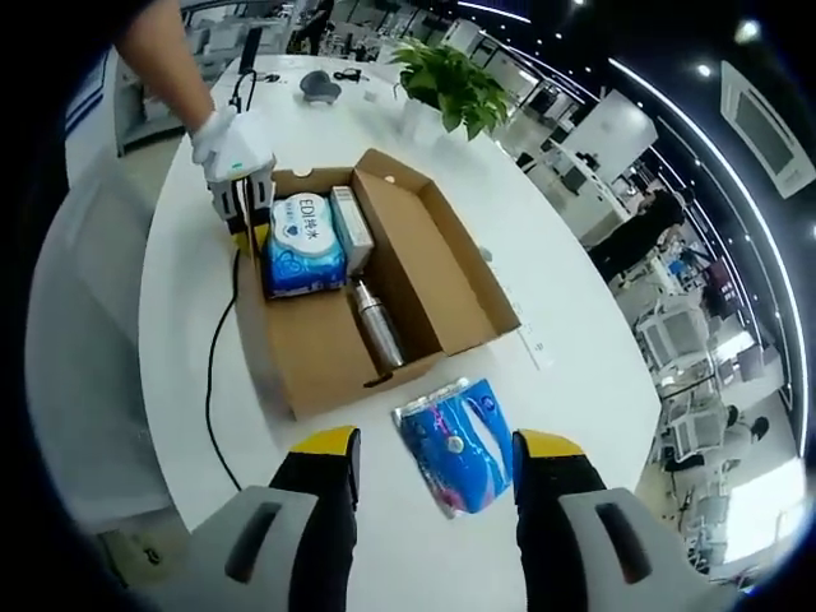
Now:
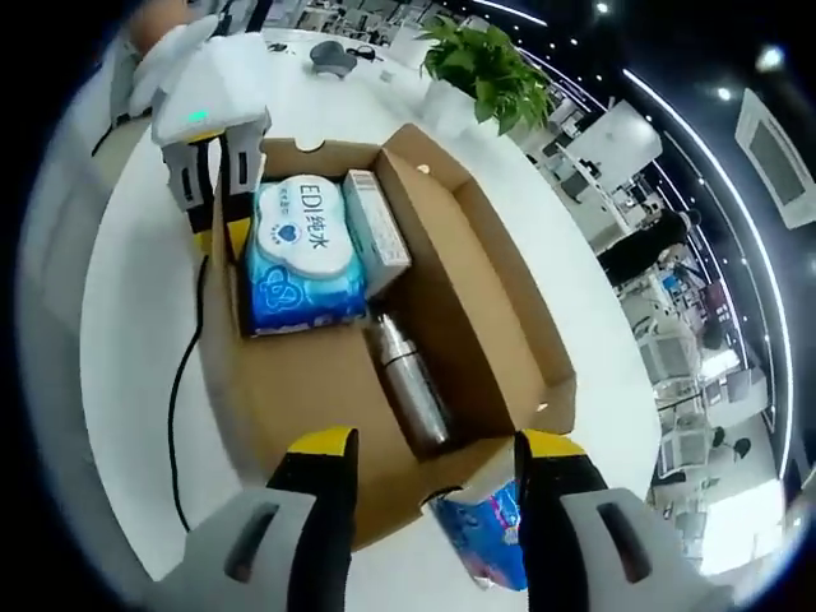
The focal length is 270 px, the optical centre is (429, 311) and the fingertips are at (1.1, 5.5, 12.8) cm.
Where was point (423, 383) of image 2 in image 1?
[385, 324]
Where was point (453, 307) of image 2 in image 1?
[399, 270]
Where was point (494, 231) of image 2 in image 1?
[447, 219]
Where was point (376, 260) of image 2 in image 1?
[350, 244]
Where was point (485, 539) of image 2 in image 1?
[436, 452]
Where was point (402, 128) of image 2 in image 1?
[367, 152]
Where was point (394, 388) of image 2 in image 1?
[366, 329]
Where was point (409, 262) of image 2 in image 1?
[373, 244]
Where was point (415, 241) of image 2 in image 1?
[376, 230]
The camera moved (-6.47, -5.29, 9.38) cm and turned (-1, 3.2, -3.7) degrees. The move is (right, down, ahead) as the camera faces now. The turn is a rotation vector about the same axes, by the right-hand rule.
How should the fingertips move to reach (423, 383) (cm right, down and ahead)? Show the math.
Same point in image 1: (385, 324)
Lens distortion: small
With the camera's turn undone = (385, 324) rotated by (1, -3.2, 3.7) degrees = (369, 316)
Shift in y = 316 - 383 = -67 px
Pixels from centre = 316 - 311 = 5 px
Depth = (focal length * move down - pixels from centre * move ahead) / shift = (270 * (-5.29) - 5 * 9.38) / (-67) = (-1428.3 - 46.9) / (-67) = -1475.2 / (-67) = 22.0 cm
Right of the camera = (x - centre x) * depth / focal length = (423 - 429) * 22.0 / 270 = -0.5 cm
Down from the camera = (y - centre y) * depth / focal length = (383 - 311) * 22.0 / 270 = 5.9 cm
Offset = (right, down, depth) - fingertips = (-0.5, 5.9, 22.0) - (1.1, 5.5, 12.8) = (-1.6, 0.4, 9.2) cm
Between the fingers? no
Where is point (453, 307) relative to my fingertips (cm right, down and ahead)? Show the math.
Same point in image 1: (399, 270)
Lens distortion: small
With the camera's turn undone = (399, 270) rotated by (1, -3.2, 3.7) degrees = (386, 262)
Shift in x = 386 - 453 = -67 px
Pixels from centre = 386 - 429 = -43 px
Depth = (focal length * move right - pixels from centre * move ahead) / shift = (270 * (-6.47) - (-43) * 9.38) / (-67) = (-1746.9 - (-403.34)) / (-67) = -1343.56 / (-67) = 20.1 cm
Right of the camera = (x - centre x) * depth / focal length = (453 - 429) * 20.1 / 270 = 1.8 cm
Down from the camera = (y - centre y) * depth / focal length = (307 - 311) * 20.1 / 270 = -0.3 cm
Offset = (right, down, depth) - fingertips = (1.8, -0.3, 20.1) - (1.1, 5.5, 12.8) = (0.7, -5.8, 7.3) cm
Between the fingers? no
